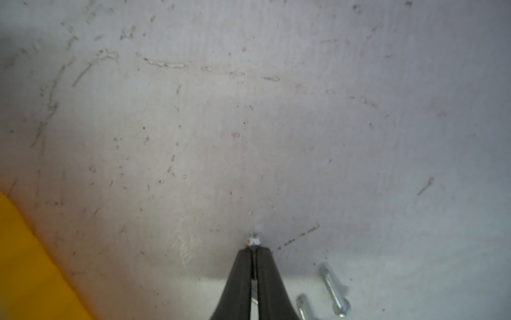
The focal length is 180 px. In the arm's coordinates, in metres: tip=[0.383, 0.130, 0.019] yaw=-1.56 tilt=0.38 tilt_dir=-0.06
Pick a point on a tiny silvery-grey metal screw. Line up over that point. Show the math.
Tiny silvery-grey metal screw: at (341, 303)
Where the gripper would land: (253, 253)
Offset right in the picture ≈ 0.052 m
Offset up in the picture ≈ -0.031 m
Picture right, in the arm's axes = (cos(yaw), sin(yaw)) = (cos(-1.56), sin(-1.56)) = (0.011, -1.000)
Picture up, in the arm's axes = (-sin(yaw), cos(yaw)) = (1.000, 0.011)
Move = offset right · picture right + offset up · picture up = 0.052 · (0.011, -1.000) + (-0.031) · (1.000, 0.011) = (-0.030, -0.052) m
New position = tip + move = (0.383, 0.130) + (-0.030, -0.052) = (0.353, 0.078) m
Length of the move = √((-0.030)² + (-0.052)²) = 0.060 m
Lined up already (within 0.02 m)? 0.060 ≥ 0.02, so no
